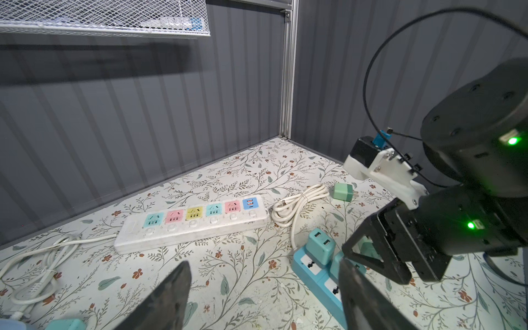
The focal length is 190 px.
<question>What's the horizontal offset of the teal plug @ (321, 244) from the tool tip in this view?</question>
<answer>3.7 in right, more or less.</answer>
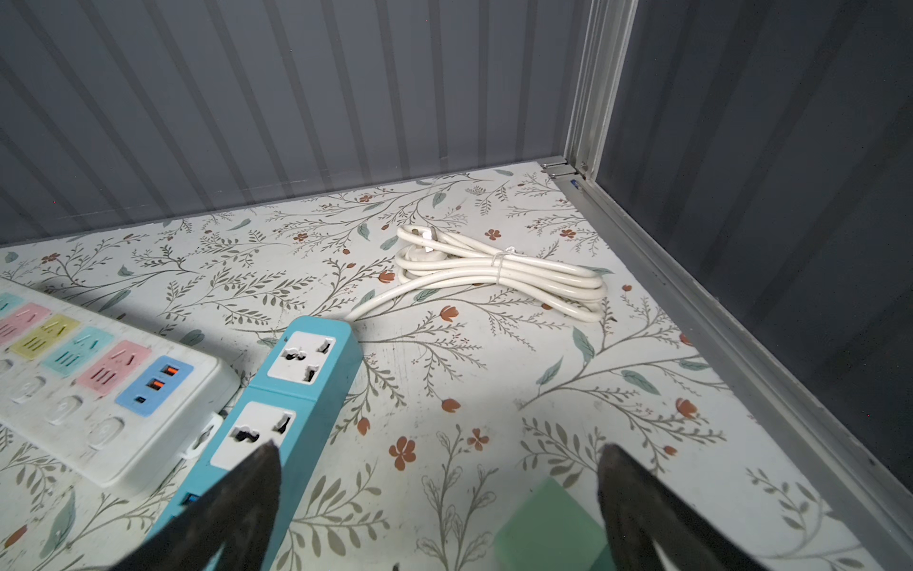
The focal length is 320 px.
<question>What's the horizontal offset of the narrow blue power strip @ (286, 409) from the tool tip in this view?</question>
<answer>3.4 in left, more or less.</answer>
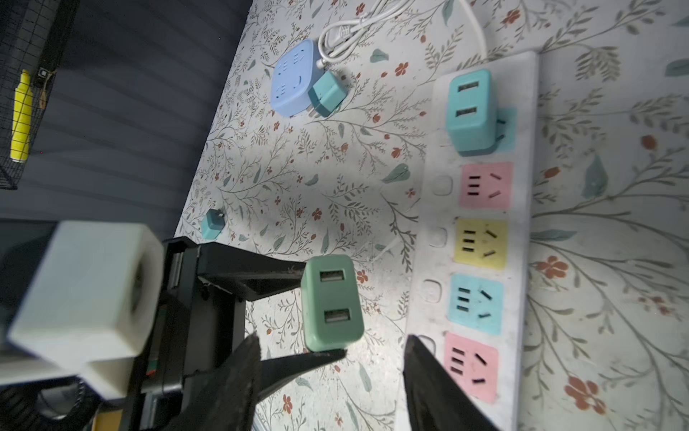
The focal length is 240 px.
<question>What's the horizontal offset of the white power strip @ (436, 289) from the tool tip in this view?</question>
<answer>3.4 in right, more or less.</answer>
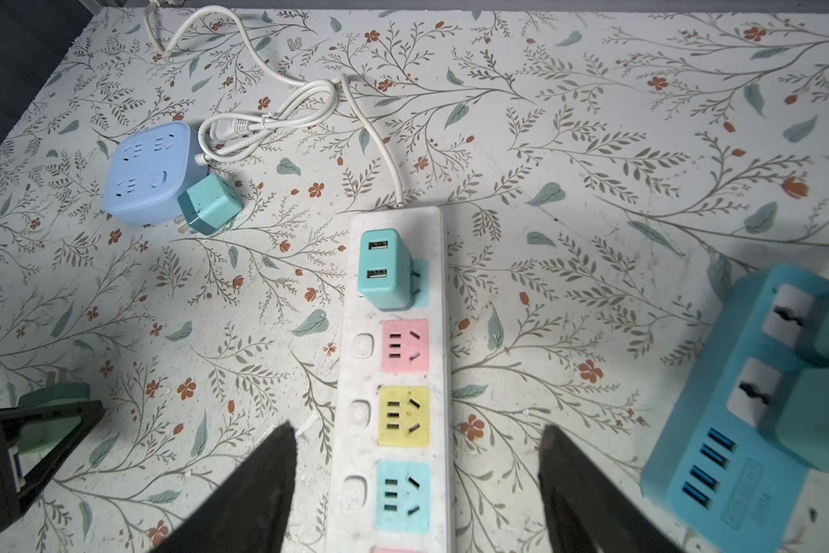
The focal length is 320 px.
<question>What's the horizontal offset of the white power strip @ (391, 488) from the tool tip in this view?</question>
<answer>0.6 in left, more or less.</answer>
